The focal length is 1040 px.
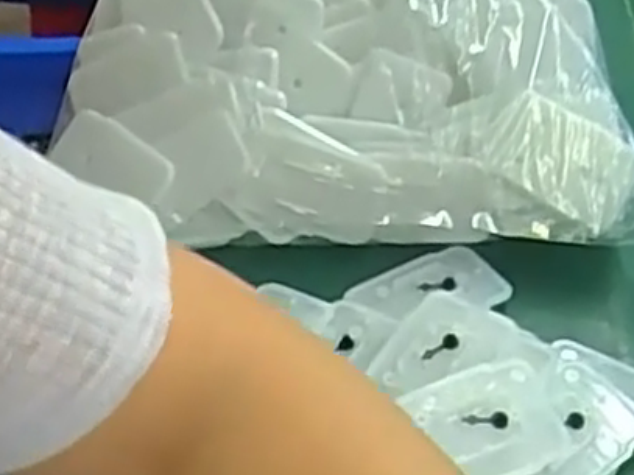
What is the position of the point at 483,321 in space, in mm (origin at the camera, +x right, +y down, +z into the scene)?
(69, 35, 434)

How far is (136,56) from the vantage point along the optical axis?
51.5cm

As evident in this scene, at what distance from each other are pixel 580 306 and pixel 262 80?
18.1cm

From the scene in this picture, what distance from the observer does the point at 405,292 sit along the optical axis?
0.470m

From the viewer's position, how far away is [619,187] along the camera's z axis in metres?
0.460

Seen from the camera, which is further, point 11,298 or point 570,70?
point 570,70

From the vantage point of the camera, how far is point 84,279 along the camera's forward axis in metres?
0.252

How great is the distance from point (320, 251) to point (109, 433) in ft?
0.737

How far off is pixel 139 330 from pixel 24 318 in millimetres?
32

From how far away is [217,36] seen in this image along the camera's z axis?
50.0cm

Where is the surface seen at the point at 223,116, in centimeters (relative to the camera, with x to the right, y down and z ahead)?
(-4.4, -5.7, 48.4)

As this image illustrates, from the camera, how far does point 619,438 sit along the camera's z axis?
0.405 m

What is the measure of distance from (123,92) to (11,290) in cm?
29.0

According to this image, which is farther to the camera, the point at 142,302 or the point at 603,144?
the point at 603,144

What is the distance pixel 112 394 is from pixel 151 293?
0.027m

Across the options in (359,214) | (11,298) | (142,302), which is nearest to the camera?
(11,298)

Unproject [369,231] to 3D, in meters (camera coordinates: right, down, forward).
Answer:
(0.024, -0.003, 0.478)

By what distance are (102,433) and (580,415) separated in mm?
203

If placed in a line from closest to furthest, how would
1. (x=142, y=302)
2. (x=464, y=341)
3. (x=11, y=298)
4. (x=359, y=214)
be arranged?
(x=11, y=298) < (x=142, y=302) < (x=464, y=341) < (x=359, y=214)

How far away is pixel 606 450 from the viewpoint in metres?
0.402

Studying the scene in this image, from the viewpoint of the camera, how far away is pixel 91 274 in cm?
25.4

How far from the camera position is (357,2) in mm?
513

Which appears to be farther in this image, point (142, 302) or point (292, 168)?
point (292, 168)
